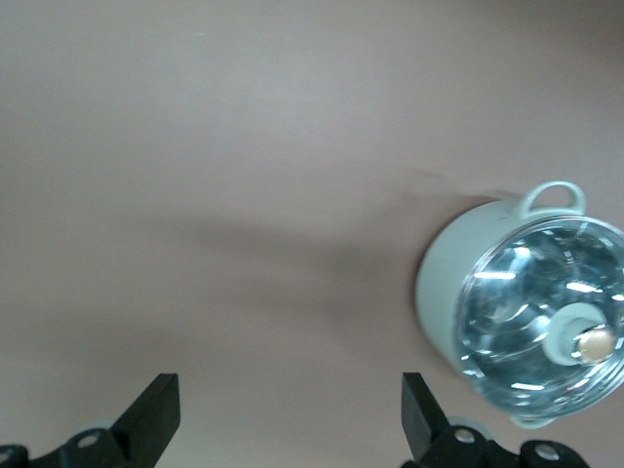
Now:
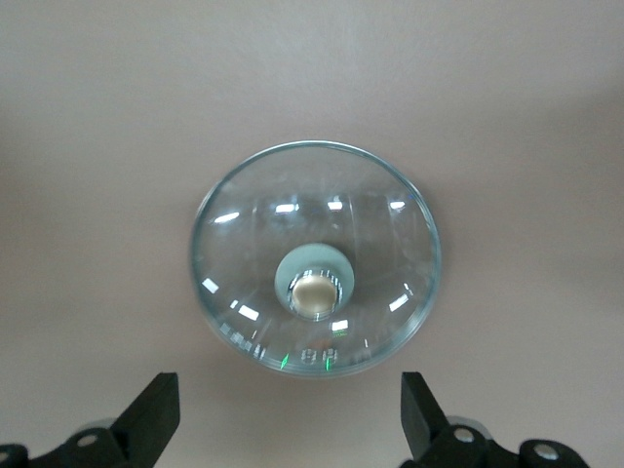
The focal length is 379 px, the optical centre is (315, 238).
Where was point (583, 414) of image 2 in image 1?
[330, 424]
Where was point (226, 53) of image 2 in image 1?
[138, 115]
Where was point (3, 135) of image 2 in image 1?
out of view
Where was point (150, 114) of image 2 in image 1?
[73, 136]
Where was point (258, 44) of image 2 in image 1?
[161, 116]
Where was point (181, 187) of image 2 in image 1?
[80, 190]
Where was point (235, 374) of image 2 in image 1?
[81, 337]
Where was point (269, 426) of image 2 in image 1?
[96, 385]
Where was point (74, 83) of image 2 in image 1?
[22, 98]
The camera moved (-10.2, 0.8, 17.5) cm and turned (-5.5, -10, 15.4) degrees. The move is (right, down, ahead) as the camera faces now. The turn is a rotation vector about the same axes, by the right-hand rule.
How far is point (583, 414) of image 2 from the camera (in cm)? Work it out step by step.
Same point in image 1: (330, 424)
Lens distortion: small
Without the rotation = (330, 424) rotated by (5.5, 10, -15.4) degrees = (439, 367)
Disparity in x = 439 − 583 = -144 px
Pixels from centre = 439 − 315 = 124 px
Depth = (focal length × move right − pixels from centre × move ahead) ÷ disparity = (379 × (-10.2) − 124 × 17.5) ÷ (-144) = (-3865.8 − 2170) ÷ (-144) = -6035.8 ÷ (-144) = 41.9 cm
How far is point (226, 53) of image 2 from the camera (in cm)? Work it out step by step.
Same point in image 1: (138, 115)
Lens distortion: small
Without the rotation = (138, 115) rotated by (5.5, 10, -15.4) degrees = (179, 126)
Disparity in y = 126 − 53 = 73 px
Pixels from centre = 126 − 238 = -112 px
Depth = (focal length × move down − pixels from centre × move ahead) ÷ disparity = (379 × 0.8 − (-112) × 17.5) ÷ 73 = (303.2 − (-1960)) ÷ 73 = 2263.2 ÷ 73 = 31.0 cm
